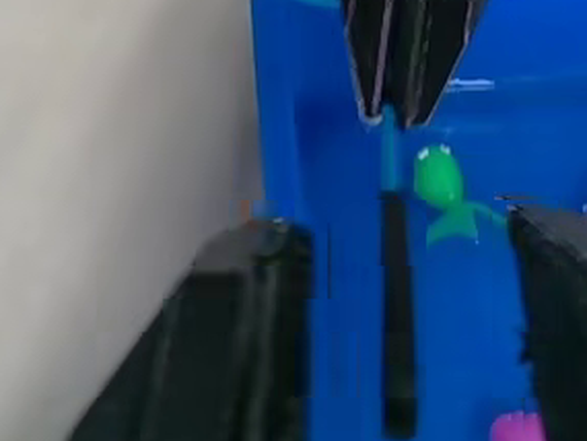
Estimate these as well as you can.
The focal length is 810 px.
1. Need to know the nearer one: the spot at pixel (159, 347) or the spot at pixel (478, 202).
the spot at pixel (159, 347)
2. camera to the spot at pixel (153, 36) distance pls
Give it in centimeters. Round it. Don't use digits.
thirty-two centimetres
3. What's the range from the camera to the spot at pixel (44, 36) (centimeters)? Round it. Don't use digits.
thirty-three centimetres
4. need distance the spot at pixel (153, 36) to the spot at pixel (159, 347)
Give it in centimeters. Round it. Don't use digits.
twenty-seven centimetres
